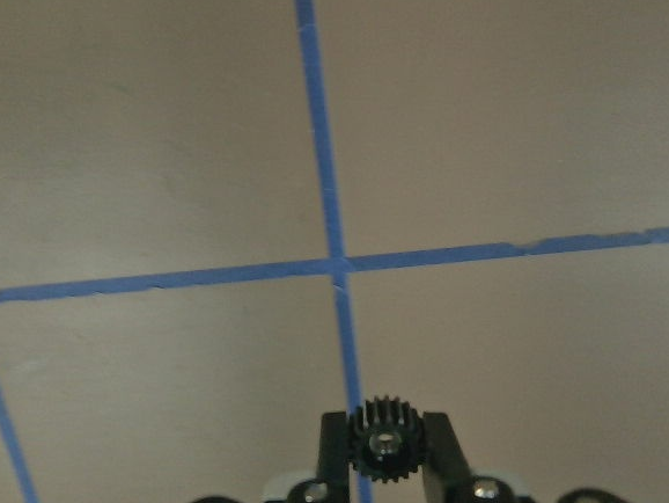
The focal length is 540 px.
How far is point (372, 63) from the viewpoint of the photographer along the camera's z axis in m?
0.299

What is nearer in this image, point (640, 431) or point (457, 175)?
point (457, 175)

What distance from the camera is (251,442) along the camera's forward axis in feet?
1.218

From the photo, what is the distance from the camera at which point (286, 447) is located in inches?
14.65

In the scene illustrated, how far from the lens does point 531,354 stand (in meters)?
0.349

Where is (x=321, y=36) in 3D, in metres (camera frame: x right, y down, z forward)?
(-0.007, -0.118, 0.295)

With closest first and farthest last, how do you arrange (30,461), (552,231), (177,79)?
(177,79) < (552,231) < (30,461)

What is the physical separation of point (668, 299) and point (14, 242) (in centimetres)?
40.9

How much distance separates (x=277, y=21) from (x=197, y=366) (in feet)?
0.715

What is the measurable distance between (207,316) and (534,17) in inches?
10.21

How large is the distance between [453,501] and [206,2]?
0.904ft

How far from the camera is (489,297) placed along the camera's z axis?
1.110ft

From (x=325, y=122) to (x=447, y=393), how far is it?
0.635 ft

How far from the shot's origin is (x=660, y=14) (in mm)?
290

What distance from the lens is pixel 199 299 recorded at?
34.1 centimetres

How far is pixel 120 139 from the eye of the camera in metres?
0.313

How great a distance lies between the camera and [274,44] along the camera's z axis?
0.297 metres

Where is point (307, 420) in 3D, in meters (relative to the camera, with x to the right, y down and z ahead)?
(-0.018, 0.114, 0.366)

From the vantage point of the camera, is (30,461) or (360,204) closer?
(360,204)

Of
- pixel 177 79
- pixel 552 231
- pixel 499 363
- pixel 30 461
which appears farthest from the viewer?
pixel 30 461

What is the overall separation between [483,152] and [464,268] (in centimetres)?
7.1

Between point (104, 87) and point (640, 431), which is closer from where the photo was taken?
point (104, 87)

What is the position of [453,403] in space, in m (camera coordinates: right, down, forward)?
(0.080, 0.102, 0.361)
